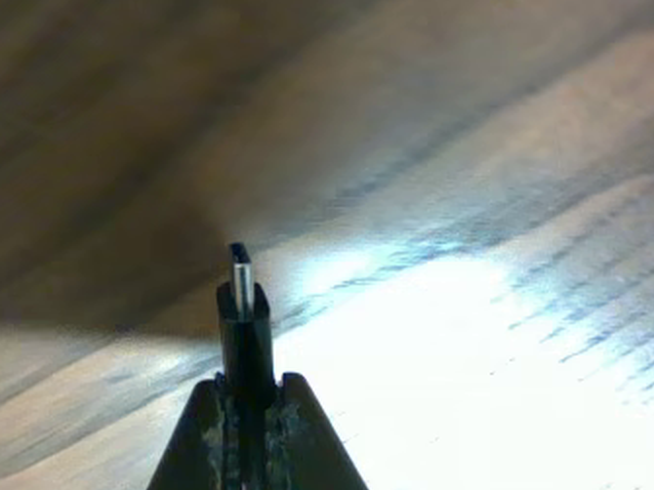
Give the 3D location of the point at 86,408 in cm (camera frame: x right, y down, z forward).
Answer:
(-4.3, 2.9, 11.0)

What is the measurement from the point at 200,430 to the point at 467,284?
54 millimetres

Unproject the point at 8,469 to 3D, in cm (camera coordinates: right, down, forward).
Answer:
(-5.9, 4.2, 11.2)

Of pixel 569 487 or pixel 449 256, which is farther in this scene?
pixel 569 487

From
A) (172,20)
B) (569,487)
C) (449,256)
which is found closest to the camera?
(172,20)

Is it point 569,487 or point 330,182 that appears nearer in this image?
point 330,182

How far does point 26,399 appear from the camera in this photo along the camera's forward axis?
0.11 m

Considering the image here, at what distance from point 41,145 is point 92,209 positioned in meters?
0.01

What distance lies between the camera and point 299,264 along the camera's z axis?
0.350ft

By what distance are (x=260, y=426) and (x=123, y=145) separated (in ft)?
0.15

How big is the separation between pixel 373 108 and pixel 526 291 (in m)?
0.04

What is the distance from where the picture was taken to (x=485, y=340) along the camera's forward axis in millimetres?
117

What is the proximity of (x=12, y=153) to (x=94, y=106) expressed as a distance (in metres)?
0.01

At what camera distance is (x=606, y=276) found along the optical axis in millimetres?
116

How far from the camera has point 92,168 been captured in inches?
3.76

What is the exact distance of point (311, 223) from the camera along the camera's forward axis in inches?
4.12

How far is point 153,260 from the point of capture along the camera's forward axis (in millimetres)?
102

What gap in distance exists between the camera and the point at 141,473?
0.12 metres

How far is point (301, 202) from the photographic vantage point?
0.10 meters

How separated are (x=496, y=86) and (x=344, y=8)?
27 millimetres

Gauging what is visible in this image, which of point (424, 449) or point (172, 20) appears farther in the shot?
point (424, 449)

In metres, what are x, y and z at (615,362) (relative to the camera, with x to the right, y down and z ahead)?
(0.051, 0.021, 0.122)

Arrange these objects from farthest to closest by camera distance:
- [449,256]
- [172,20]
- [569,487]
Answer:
[569,487]
[449,256]
[172,20]
